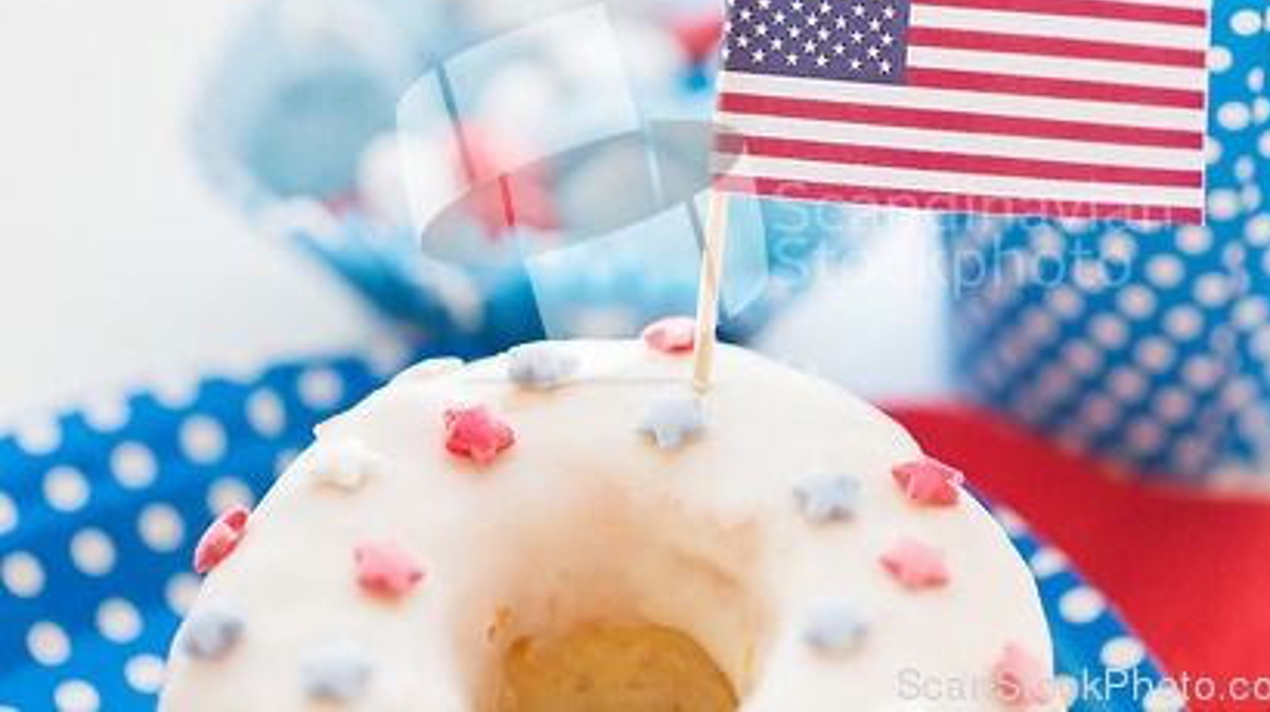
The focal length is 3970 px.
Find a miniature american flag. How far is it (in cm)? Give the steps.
Pixel: (961, 78)
Edge pixels: (726, 60), (1203, 97)
Size in pixels = sqrt((1203 - 726)^2 + (97 - 60)^2) = 478 px
Actual size: about 4.2 cm
Depth = focal length * actual size / size in pixels = 3970 * 4.2 / 478 = 34.9 cm
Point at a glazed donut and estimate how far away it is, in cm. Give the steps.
Pixel: (608, 555)
Edge pixels: (199, 555), (1011, 549)
Size in pixels = sqrt((1011 - 199)^2 + (555 - 549)^2) = 812 px
Actual size: about 7.1 cm
Depth = focal length * actual size / size in pixels = 3970 * 7.1 / 812 = 34.7 cm
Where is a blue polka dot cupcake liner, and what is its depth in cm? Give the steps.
Pixel: (441, 10)
Edge pixels: (212, 66), (868, 227)
Size in pixels = sqrt((868 - 212)^2 + (227 - 66)^2) = 675 px
Actual size: about 7.5 cm
Depth = focal length * actual size / size in pixels = 3970 * 7.5 / 675 = 44.1 cm
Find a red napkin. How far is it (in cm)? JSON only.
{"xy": [1206, 568], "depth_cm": 40.6}
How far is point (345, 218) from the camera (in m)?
0.42
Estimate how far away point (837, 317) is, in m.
0.44
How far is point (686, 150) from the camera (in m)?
0.42
